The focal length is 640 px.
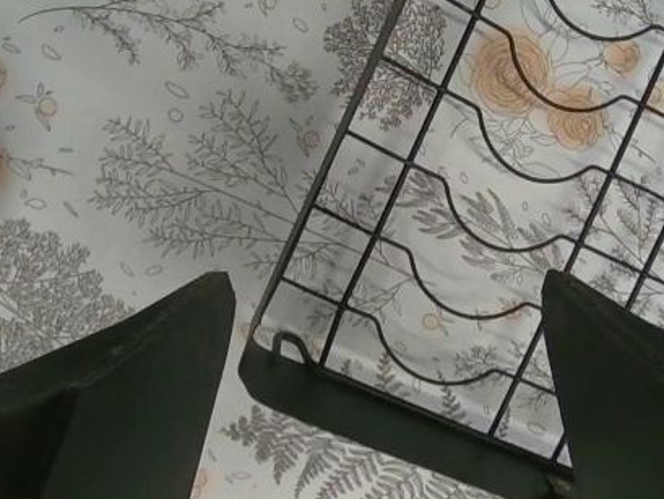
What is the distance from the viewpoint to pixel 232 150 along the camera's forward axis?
0.298m

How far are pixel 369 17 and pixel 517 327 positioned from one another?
0.557 feet

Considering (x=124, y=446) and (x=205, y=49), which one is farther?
(x=205, y=49)

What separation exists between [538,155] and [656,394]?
0.237 meters

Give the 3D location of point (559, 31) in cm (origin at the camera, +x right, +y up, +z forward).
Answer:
(11.0, 10.5, 29.3)

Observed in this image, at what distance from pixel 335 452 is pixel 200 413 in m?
0.215

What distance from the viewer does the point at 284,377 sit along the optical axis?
0.899ft

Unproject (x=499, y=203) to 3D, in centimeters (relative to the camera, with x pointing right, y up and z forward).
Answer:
(8.3, 2.2, 30.9)

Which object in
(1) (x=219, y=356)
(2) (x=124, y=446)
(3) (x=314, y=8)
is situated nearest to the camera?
(2) (x=124, y=446)

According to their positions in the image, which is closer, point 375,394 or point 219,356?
point 219,356

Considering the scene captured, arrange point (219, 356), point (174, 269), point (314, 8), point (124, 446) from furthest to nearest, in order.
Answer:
point (174, 269), point (314, 8), point (219, 356), point (124, 446)

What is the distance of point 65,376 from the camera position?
8.9cm

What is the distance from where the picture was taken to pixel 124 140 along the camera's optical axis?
0.968 feet

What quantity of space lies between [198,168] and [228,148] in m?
0.016

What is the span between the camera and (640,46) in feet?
0.970

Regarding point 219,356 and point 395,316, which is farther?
point 395,316

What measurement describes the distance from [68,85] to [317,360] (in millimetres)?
170

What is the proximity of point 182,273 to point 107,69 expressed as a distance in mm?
98

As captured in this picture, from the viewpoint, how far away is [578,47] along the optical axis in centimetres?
29.5

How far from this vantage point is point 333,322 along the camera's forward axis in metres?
0.297

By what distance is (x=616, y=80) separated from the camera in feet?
0.980

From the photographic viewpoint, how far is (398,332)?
32.0cm

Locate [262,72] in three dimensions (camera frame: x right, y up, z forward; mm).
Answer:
(-32, 81, 291)
